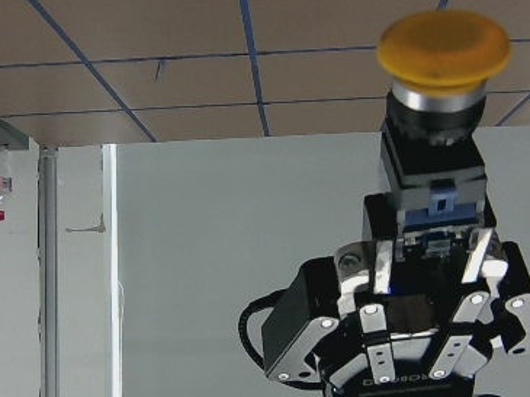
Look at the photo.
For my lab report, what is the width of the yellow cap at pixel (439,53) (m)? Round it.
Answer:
0.03 m
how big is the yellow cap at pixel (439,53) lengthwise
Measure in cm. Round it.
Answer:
4 cm
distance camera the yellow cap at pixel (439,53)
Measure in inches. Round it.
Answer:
8 in
